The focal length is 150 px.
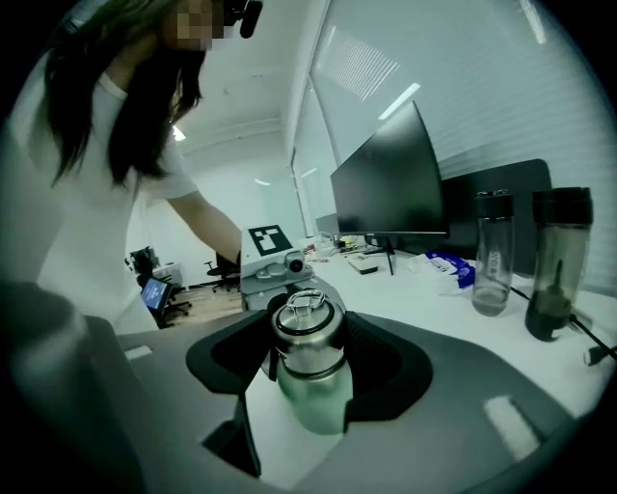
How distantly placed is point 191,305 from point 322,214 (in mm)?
2984

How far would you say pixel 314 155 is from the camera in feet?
4.74

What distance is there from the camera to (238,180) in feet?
9.63

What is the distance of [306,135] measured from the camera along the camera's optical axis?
153.3 centimetres

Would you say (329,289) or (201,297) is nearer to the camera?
(329,289)

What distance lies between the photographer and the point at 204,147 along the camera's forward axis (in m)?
2.71

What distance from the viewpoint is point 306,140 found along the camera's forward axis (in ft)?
5.19

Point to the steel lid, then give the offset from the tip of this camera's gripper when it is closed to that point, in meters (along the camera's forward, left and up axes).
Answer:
(307,332), offset (-0.030, -0.006, -0.001)

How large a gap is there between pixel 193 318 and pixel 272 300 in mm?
2722

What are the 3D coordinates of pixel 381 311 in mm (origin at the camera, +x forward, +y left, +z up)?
(262, -148, -144)

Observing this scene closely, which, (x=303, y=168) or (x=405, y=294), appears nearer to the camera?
(x=405, y=294)

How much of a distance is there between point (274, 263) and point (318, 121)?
56.58 inches

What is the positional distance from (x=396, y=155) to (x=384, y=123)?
30.7cm

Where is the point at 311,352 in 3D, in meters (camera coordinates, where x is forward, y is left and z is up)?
(0.075, -0.002, -0.067)

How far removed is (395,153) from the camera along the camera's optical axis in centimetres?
35.3

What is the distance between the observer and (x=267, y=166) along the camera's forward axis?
9.820ft

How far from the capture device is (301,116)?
4.923ft

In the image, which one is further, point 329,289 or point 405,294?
point 405,294
